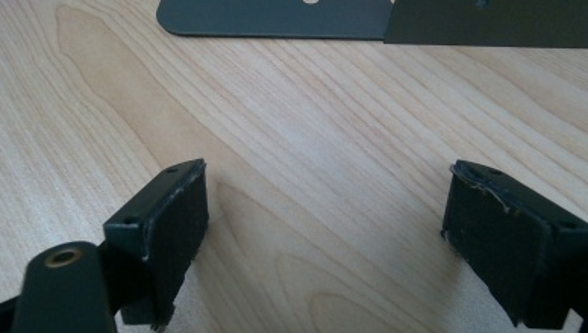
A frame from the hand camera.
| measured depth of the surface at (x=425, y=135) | 12 centimetres |
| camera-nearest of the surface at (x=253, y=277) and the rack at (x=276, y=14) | the surface at (x=253, y=277) |
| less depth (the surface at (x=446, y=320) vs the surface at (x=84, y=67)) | the surface at (x=446, y=320) |
